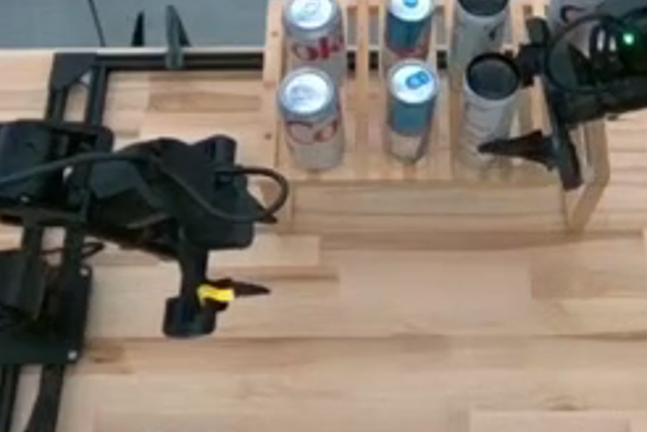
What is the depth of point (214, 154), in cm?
75.4
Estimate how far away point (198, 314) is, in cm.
70.3
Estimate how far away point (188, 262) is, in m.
0.737
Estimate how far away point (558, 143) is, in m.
0.835
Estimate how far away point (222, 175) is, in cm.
69.3
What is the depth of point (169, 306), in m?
0.725
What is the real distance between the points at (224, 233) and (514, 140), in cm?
33.3
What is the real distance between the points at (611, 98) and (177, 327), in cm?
46.9
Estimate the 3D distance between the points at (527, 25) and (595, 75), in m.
0.093
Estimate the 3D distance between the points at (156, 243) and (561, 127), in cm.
42.0
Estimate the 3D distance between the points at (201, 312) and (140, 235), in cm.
8.1
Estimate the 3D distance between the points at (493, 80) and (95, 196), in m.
0.440
